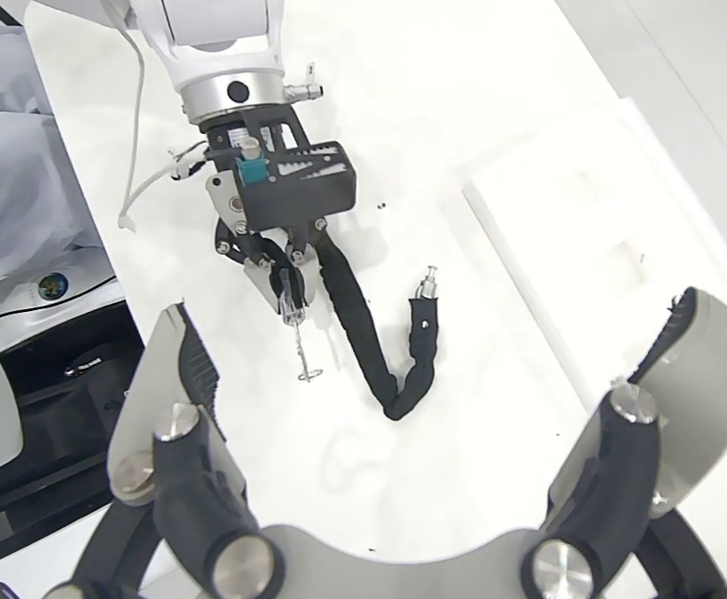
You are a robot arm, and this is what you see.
Compute the depth of the point at (201, 181) in camera coordinates. Measure in inches. Format: JSON
=> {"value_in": 19.2}
Can you tell how far the point at (219, 118) is from the camera? Measure in inches. Format: JSON
=> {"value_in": 12.0}
What distance separates the point at (321, 403) from the camera? Measure in inches. Format: JSON
=> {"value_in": 17.7}
In this picture, how far from the camera is the point at (607, 34)? Measure in inches. Format: JSON
=> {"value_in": 42.3}
